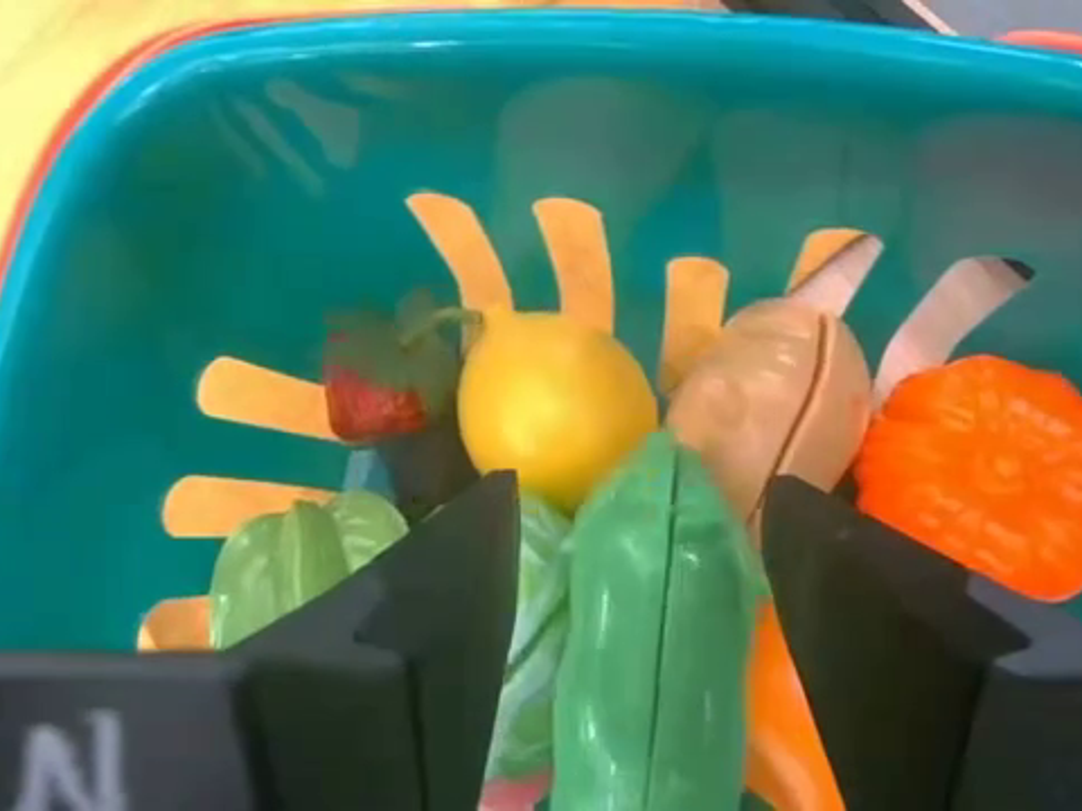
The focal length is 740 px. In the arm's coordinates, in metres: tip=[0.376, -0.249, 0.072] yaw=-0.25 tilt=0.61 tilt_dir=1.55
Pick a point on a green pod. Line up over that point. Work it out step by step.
Green pod: at (659, 589)
Spot straight below the gripper: (644, 529)
Gap right in the image ~ 0.002 m
Gap up in the image ~ -0.009 m
Image right, in the arm's axes = (cos(yaw), sin(yaw)) = (cos(-0.25), sin(-0.25)) = (0.969, -0.247)
Image up, in the arm's axes = (-sin(yaw), cos(yaw)) = (0.247, 0.969)
Move = gap right * image right + gap up * image up = 0.002 * (0.969, -0.247) + (-0.009) * (0.247, 0.969) = (0.000, -0.009) m
New position = tip + move = (0.376, -0.249) + (0.000, -0.009) = (0.376, -0.258) m
Distance to move = sqrt(0.000**2 + (-0.009)**2) = 0.009 m
Lined up to begin with (within 0.02 m)? 0.009 < 0.02, so yes
